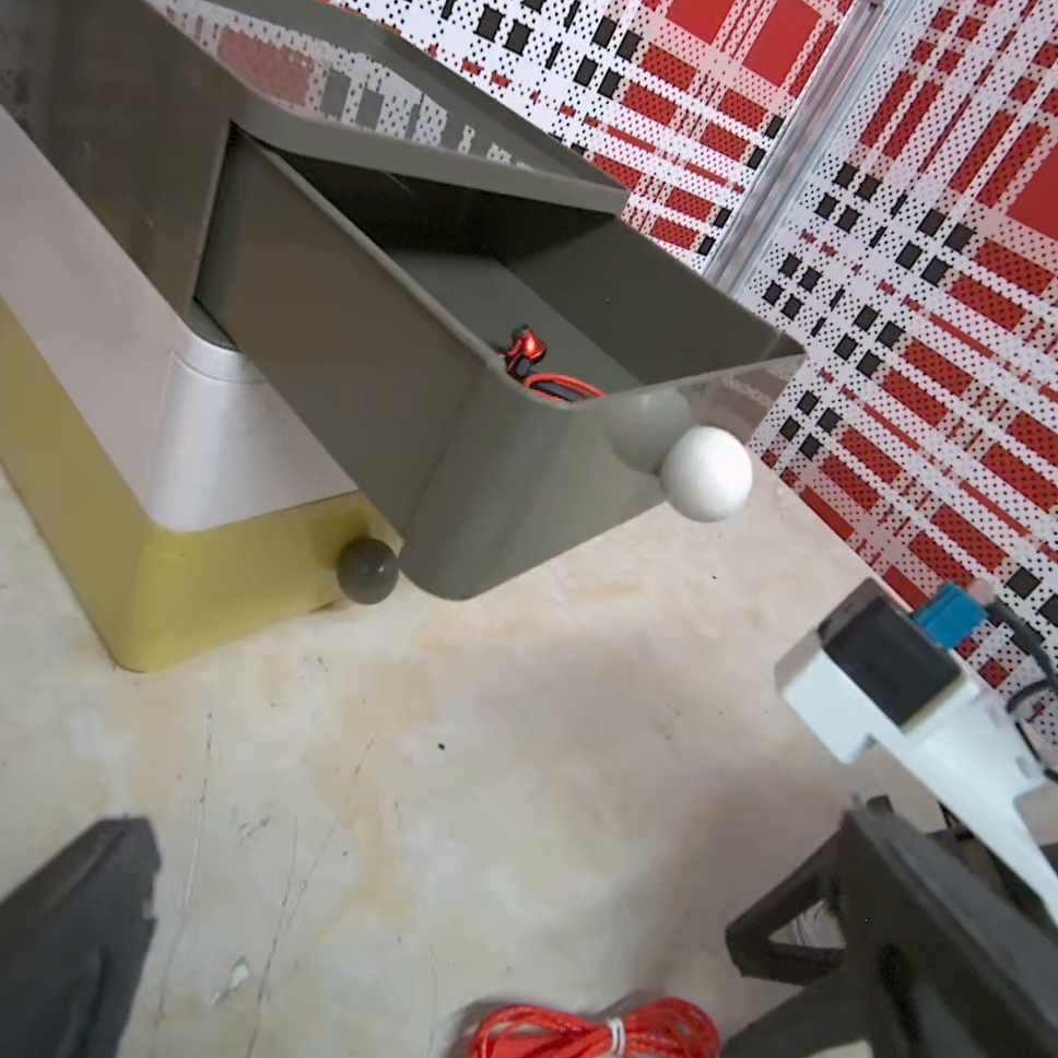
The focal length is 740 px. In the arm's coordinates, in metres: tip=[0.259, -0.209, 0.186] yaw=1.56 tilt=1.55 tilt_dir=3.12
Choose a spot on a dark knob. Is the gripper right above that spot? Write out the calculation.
Dark knob: pixel (369, 572)
Going straight down, the gripper lands: below the picture
Error right in the picture ≈ -0.002 m
Error up in the picture ≈ 0.208 m
Picture right, in the arm's axes = (cos(yaw), sin(yaw)) = (cos(1.56), sin(1.56)) = (0.011, 1.000)
Picture up, in the arm's axes = (-sin(yaw), cos(yaw)) = (-1.000, 0.011)
Move = error right * picture right + error up * picture up = -0.002 * (0.011, 1.000) + 0.208 * (-1.000, 0.011) = (-0.208, 0.000) m
New position = tip + move = (0.259, -0.209) + (-0.208, 0.000) = (0.051, -0.209) m
Distance to move = sqrt((-0.208)^2 + 0.000^2) = 0.208 m
Lined up (within 0.02 m)? 0.208 >= 0.02, so no
